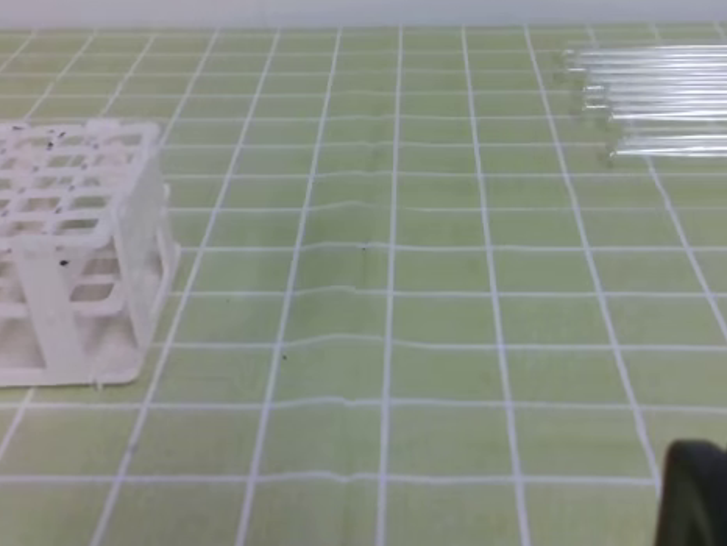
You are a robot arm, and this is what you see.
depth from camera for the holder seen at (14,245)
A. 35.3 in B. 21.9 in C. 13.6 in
C
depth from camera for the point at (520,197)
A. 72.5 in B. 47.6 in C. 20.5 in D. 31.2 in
C
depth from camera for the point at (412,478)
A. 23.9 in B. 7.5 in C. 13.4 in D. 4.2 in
C
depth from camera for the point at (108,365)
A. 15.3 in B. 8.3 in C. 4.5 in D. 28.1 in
A
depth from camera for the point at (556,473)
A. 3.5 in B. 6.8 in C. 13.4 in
C
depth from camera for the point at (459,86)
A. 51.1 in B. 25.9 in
B
